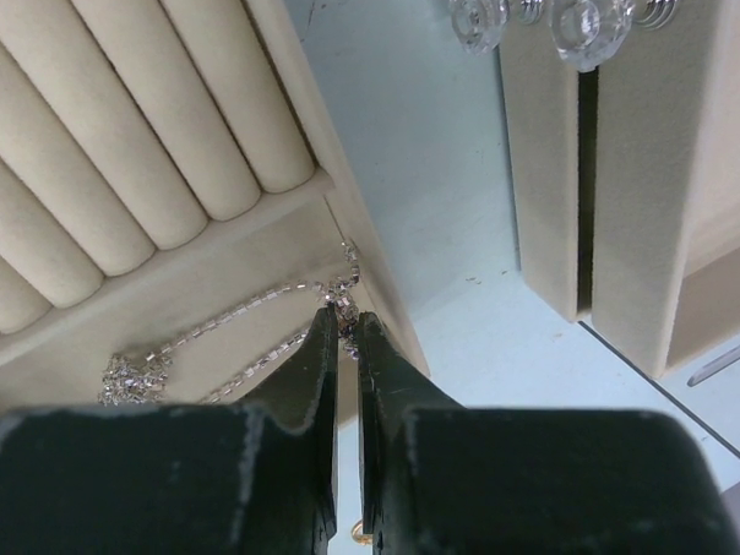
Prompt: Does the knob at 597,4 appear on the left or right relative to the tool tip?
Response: Right

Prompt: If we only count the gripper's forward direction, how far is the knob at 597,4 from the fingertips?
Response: 19 mm

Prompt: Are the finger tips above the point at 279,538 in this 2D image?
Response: Yes

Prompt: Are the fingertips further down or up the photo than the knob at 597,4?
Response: Down

